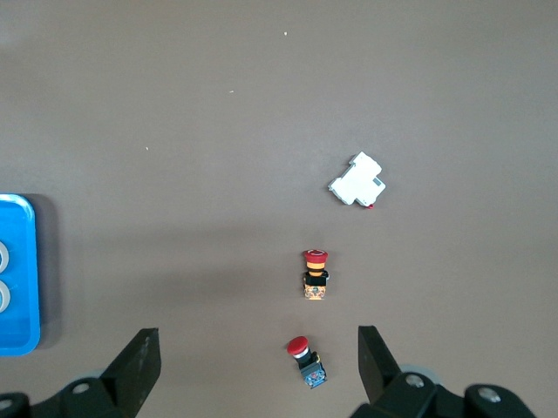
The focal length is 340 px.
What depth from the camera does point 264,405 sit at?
0.59 metres

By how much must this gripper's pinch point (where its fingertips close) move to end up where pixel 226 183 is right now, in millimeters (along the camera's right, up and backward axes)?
(-79, 104, -393)

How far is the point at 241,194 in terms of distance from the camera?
55.9 centimetres

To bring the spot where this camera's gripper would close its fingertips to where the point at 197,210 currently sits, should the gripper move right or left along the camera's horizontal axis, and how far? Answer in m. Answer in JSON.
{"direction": "left", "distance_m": 0.128}

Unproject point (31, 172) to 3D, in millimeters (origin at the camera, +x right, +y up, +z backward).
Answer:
(-412, 62, -552)

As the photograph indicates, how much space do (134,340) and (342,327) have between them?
49.4 cm

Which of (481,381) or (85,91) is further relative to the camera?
(481,381)

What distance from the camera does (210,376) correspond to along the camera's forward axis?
1.907ft

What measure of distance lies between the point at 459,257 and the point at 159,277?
51.0 cm

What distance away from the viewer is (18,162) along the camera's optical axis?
55.0cm

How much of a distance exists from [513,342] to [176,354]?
1.915 ft

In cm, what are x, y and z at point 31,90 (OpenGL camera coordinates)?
(-40.4, 19.5, -54.2)

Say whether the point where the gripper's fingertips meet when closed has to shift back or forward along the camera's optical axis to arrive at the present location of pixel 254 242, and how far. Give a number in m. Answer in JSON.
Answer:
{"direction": "forward", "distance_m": 0.401}

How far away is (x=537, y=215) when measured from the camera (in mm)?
565

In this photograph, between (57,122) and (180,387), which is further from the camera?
(180,387)

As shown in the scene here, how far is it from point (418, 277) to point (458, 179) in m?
0.18

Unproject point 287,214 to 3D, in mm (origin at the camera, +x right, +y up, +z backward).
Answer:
(10, -7, -562)

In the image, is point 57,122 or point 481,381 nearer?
point 57,122

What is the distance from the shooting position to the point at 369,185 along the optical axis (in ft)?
1.72

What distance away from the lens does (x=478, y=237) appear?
567 mm

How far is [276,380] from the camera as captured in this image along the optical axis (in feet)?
1.91

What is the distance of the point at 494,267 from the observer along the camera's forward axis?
1.872 feet

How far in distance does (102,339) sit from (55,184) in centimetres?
27.4

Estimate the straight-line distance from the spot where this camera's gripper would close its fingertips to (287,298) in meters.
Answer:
0.42

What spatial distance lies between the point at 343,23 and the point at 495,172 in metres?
0.35
